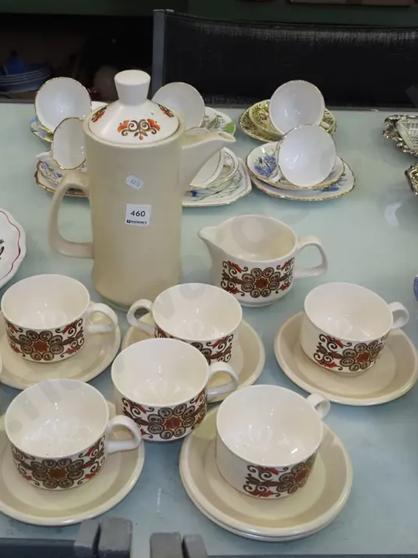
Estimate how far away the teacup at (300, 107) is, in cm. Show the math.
Endpoints: (268, 107), (324, 107)
True span ~ 8.8 cm
Span in the image = 324 - 268 = 56 px
Focal length ~ 730 px
Depth = focal length * true span / span in the image = 730 * 8.8 / 56 = 114.7 cm
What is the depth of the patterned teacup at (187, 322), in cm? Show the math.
Endpoints: (128, 309), (231, 357)
True span ~ 11.9 cm
Span in the image = sqrt((231 - 128)**2 + (357 - 309)**2) = 114 px
Depth = focal length * true span / span in the image = 730 * 11.9 / 114 = 76.2 cm
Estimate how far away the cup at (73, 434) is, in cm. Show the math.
Endpoints: (6, 434), (141, 434)
True span ~ 12.0 cm
Span in the image = 141 - 6 = 135 px
Depth = focal length * true span / span in the image = 730 * 12.0 / 135 = 64.9 cm
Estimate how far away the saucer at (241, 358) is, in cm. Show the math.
Endpoints: (121, 345), (264, 356)
True span ~ 15.2 cm
Span in the image = sqrt((264 - 121)**2 + (356 - 345)**2) = 143 px
Depth = focal length * true span / span in the image = 730 * 15.2 / 143 = 77.6 cm
